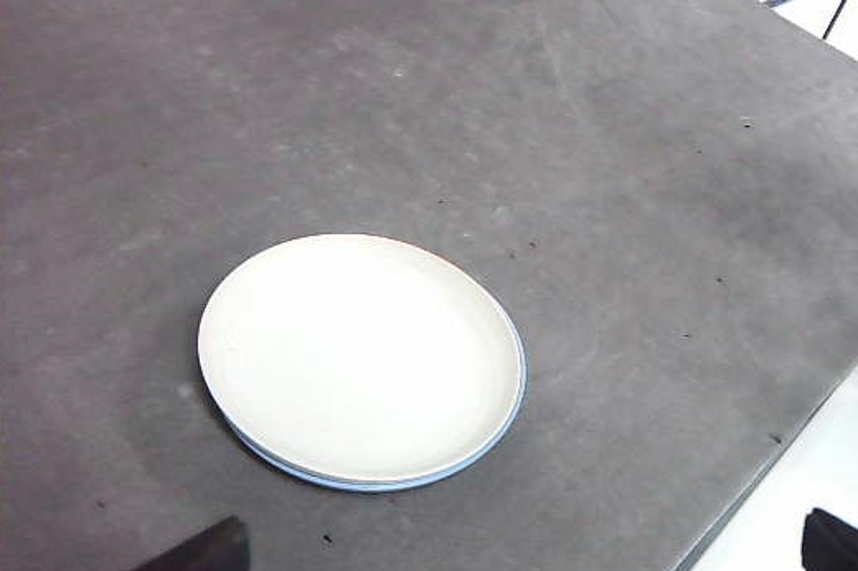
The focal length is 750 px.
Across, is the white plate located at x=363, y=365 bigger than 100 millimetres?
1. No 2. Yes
2
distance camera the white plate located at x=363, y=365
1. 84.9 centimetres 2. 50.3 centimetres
2
